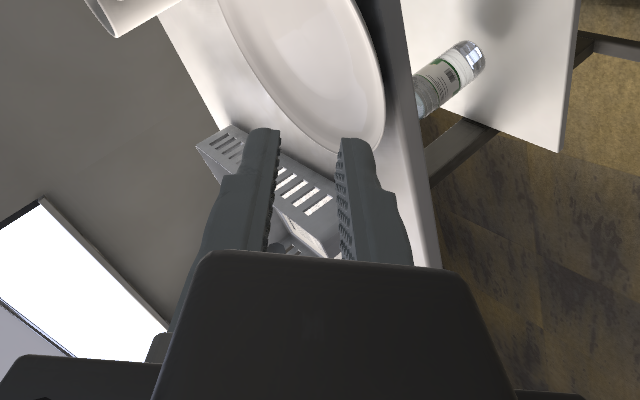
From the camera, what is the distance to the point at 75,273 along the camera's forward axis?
1.409m

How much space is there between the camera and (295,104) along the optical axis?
0.402 metres

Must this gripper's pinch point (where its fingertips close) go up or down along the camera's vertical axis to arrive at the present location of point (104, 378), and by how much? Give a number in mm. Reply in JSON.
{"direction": "down", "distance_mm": 41}

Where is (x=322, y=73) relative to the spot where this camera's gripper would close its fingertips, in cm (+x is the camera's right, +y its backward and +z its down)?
(0.6, -17.2, -7.8)

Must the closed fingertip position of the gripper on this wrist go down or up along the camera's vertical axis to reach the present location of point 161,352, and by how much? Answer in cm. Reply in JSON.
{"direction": "down", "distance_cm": 4.2}

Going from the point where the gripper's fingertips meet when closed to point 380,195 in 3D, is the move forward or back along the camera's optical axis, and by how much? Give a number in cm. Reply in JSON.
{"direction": "back", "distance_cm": 3.9}

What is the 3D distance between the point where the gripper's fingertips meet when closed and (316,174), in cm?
33.8

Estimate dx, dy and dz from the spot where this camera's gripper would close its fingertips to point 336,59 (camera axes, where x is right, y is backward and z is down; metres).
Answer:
(0.016, -0.142, -0.080)

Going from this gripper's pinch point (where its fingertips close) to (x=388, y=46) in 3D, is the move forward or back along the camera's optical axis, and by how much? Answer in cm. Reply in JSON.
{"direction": "forward", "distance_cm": 10.3}

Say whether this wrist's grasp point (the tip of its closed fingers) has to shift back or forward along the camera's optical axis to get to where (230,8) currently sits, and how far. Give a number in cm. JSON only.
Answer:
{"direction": "forward", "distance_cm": 20.9}

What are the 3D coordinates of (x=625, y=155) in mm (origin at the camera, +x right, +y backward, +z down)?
(749, -1102, -109)

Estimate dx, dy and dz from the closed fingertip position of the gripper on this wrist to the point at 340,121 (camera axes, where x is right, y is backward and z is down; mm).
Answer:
(21, -190, -45)

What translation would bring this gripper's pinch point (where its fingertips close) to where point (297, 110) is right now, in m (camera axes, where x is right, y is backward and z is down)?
(-0.016, -0.235, -0.063)

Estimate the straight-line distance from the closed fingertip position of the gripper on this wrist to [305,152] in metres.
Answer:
0.336

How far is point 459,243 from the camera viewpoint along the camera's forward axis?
2.061m

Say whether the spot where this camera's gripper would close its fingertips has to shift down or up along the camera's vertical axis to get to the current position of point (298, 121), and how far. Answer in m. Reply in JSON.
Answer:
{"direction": "up", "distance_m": 0.054}

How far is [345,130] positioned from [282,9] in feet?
0.330

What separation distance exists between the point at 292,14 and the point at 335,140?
0.339 feet

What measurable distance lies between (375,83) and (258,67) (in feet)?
0.548

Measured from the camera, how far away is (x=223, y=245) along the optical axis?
0.332 feet
